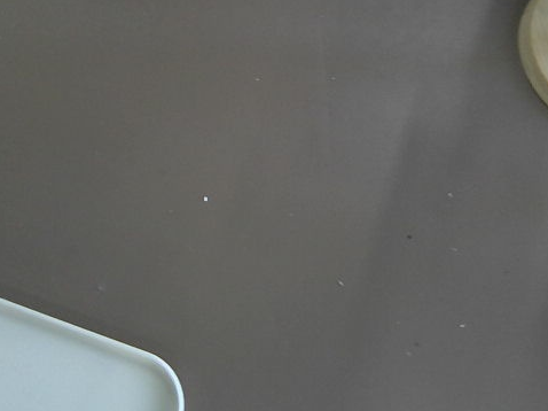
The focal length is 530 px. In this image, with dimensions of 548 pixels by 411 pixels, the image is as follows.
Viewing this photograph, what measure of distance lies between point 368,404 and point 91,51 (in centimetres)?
33.9

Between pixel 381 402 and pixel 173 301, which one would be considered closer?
pixel 381 402

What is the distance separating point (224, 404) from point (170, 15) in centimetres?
30.1

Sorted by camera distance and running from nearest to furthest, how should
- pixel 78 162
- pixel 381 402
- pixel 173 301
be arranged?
pixel 381 402 < pixel 173 301 < pixel 78 162

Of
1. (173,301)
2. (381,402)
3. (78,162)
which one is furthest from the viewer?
(78,162)

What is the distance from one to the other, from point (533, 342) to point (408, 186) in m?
0.13

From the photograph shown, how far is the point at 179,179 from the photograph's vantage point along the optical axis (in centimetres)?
39.7

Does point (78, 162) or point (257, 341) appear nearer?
point (257, 341)

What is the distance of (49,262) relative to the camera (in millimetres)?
388

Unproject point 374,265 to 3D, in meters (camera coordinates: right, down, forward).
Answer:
(0.071, 0.042, 0.373)

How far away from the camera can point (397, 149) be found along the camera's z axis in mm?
393

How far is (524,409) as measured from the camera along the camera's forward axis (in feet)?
1.13

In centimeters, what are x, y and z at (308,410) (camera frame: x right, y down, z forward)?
(2.3, 13.5, 35.3)

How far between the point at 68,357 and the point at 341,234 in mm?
205

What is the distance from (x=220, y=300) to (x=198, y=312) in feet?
0.06

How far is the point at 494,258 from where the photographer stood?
14.54 inches

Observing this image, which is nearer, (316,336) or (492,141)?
(316,336)

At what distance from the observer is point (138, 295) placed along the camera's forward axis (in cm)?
37.8

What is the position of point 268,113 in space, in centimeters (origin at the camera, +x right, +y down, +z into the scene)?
(-0.4, -7.1, 40.6)

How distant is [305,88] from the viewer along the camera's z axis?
1.343 feet

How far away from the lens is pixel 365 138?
15.62 inches

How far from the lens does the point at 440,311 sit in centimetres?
36.3

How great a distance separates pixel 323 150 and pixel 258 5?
0.14m
